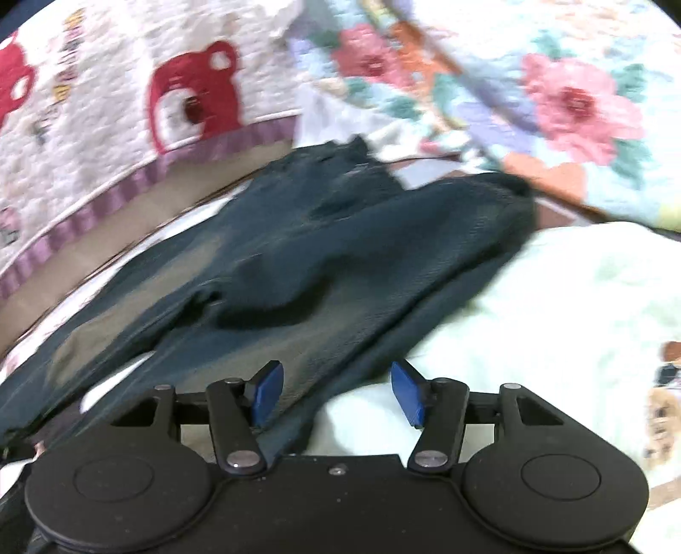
Query: How far off is the bear quilt at (128, 107) from the floral blanket at (575, 98)?
Result: From the floral blanket at (575, 98) to the bear quilt at (128, 107) it is 63 centimetres.
Query: Quick one: depth of the bear quilt at (128, 107)?
Result: Relative to the camera, the bear quilt at (128, 107) sits at a depth of 37 centimetres.
Query: Need the camera-distance difference: the surface at (202, 243) minus the floral blanket at (575, 98).
Result: From the camera, the surface at (202, 243) is more distant than the floral blanket at (575, 98) by 15 centimetres.
Query: How far does the camera sit from the pale sheet at (566, 307)?
Result: From the viewpoint of this photo, the pale sheet at (566, 307) is 16 centimetres away.
Query: Tell me the distance from the camera to the surface at (460, 305).
Result: Measured from the camera, the surface at (460, 305) is 19 centimetres away.
